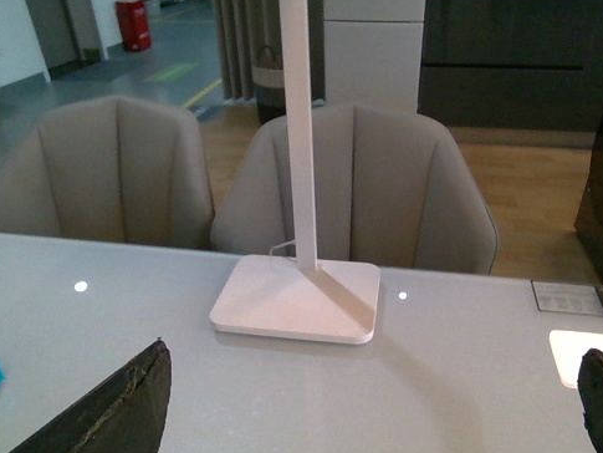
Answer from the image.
What's the depth to pixel (127, 411) in m? Just the number. Answer: 0.081
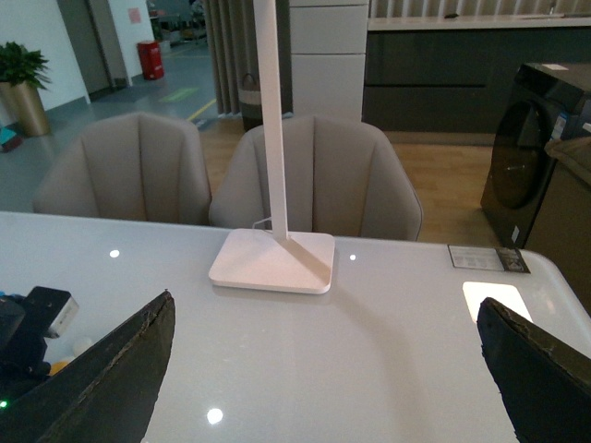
What's the depth to pixel (568, 317) in m? Just the number. Answer: 0.587
